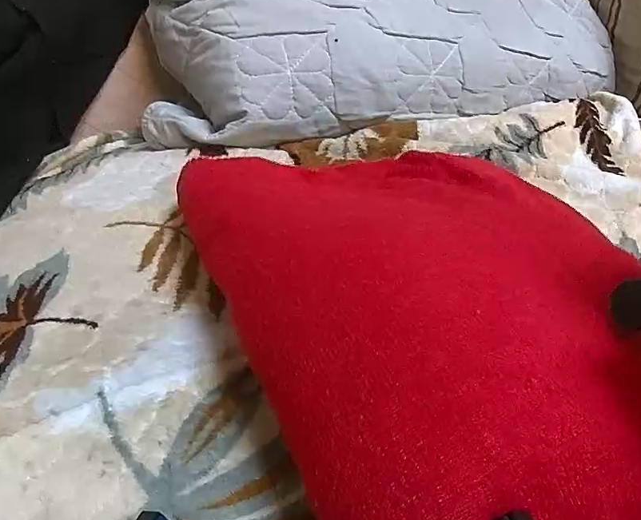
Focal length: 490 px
- Hey, which is nearer the camera, pixel (535, 168) or pixel (257, 406)? Reply in plain English.
- Closer: pixel (257, 406)
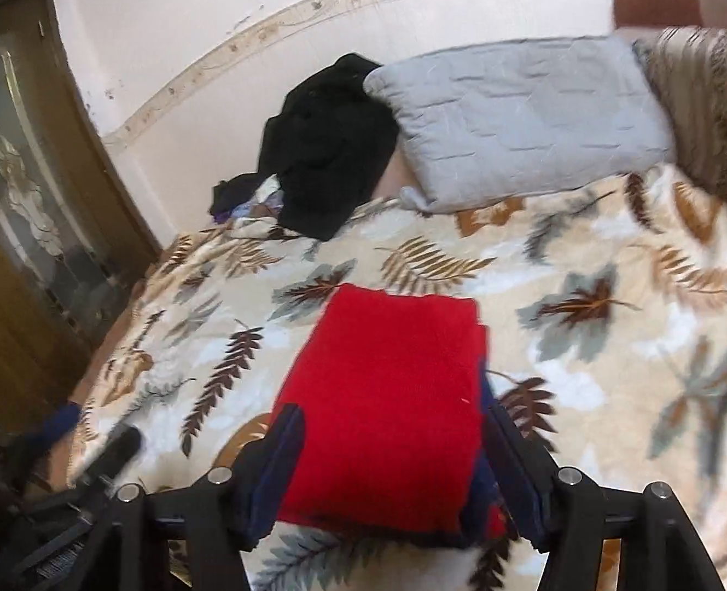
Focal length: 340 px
- Hey, which is nearer the camera, pixel (216, 245) or pixel (577, 483)? Reply in plain English.
- Closer: pixel (577, 483)
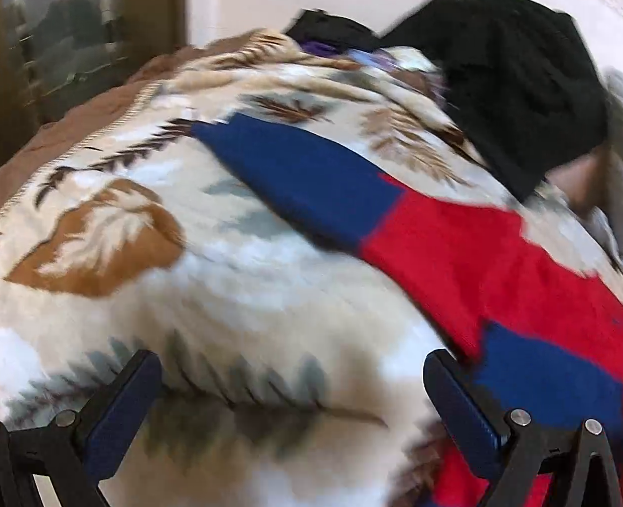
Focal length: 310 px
- Hey, which is nearer the camera, pixel (452, 305) or pixel (135, 55)? Reply in plain English.
- Closer: pixel (452, 305)
